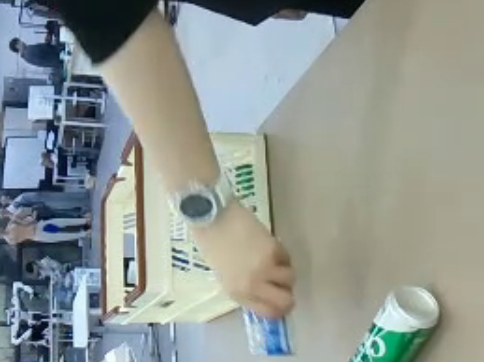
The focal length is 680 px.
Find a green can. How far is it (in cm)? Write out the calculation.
Location: (387, 344)
Opposite edges: (369, 328), (413, 359)
Span in the image = √((413 − 369)² + (359 − 328)²) = 54 px
Physical span ≈ 5.1 cm
Distance from the camera = focal length × physical span / span in the image = 680 × 5.1 / 54 = 64.2 cm
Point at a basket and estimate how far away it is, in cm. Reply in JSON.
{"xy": [161, 292], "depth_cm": 92.6}
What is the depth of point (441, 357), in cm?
60.1
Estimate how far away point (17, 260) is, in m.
5.248
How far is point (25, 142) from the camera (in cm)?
525.8
